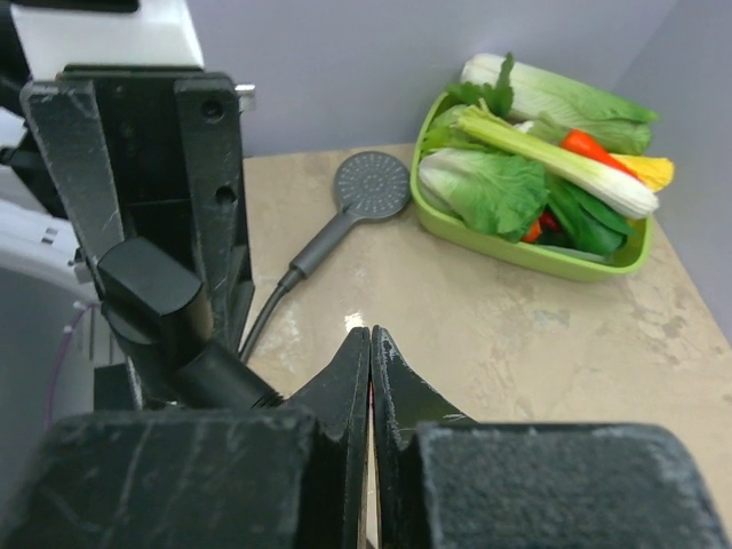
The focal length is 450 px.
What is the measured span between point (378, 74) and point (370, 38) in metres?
0.061

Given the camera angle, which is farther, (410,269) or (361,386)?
(410,269)

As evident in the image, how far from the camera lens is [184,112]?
163 mm

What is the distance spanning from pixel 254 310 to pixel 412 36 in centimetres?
44.0

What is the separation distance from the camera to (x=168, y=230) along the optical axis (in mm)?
199

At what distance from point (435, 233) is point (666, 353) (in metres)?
0.378

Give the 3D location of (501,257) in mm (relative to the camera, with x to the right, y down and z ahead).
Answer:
(186, -35, 662)

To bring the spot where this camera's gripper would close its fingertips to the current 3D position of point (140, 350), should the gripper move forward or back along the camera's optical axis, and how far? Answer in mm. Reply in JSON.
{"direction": "back", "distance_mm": 34}

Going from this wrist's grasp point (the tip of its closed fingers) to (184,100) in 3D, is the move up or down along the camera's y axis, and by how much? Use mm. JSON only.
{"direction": "up", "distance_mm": 84}

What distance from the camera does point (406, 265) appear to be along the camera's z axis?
0.660m

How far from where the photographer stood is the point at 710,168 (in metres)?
0.668

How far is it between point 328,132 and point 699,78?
0.569 metres

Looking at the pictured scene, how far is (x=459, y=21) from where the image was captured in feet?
2.049

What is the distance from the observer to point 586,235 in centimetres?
61.6

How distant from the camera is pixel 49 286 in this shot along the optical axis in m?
0.571

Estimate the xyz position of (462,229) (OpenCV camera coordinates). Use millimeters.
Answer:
(119, -71, 615)

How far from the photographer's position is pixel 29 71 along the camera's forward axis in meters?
0.209

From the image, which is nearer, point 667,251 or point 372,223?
point 372,223

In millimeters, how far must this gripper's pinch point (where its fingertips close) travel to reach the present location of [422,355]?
463

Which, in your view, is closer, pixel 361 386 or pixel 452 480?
pixel 452 480

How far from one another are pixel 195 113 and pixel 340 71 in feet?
1.778

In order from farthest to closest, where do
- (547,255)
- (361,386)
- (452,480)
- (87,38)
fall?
(547,255), (87,38), (361,386), (452,480)

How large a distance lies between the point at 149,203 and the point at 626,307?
68.3cm

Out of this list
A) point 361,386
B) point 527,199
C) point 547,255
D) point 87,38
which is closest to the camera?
point 361,386

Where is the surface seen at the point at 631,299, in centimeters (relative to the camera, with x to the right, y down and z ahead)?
(39.3, 2.7, 68.3)

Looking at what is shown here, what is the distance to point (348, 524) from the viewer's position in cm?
6.5

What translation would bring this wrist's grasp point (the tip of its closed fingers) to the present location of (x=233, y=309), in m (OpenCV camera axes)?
(-0.061, -0.005, 0.051)
